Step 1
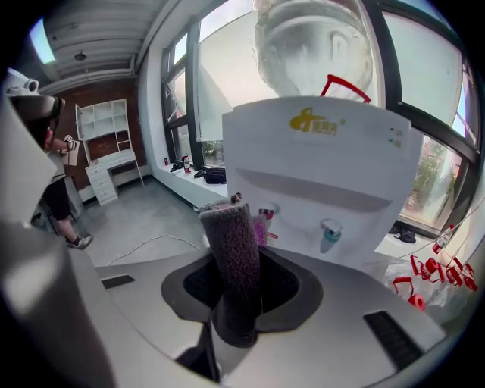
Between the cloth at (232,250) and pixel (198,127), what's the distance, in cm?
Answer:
151.8 centimetres
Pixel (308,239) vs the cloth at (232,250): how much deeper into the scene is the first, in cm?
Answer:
14.0 centimetres
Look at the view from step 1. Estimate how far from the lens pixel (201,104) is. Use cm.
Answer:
108.1 centimetres
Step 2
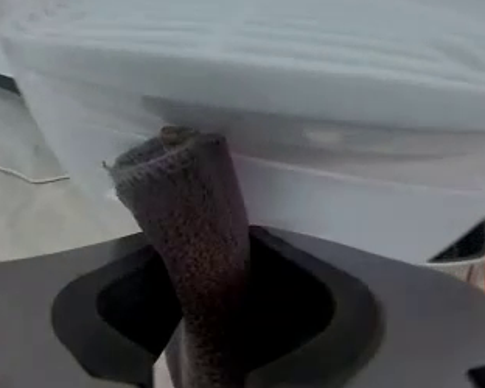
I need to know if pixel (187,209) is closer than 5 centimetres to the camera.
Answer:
No
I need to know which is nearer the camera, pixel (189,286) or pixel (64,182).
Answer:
Pixel (189,286)
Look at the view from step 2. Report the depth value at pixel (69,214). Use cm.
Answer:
50.1 centimetres
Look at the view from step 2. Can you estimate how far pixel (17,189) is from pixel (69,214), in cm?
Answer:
21.0 centimetres
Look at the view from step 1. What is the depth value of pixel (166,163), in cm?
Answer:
185.1 centimetres
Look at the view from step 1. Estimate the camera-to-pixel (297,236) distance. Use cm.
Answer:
22.1 centimetres
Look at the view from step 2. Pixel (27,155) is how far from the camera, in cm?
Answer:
56.7 centimetres
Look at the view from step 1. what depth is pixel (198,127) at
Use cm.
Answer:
123.7 centimetres
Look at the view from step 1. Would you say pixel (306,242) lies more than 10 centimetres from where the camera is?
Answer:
Yes
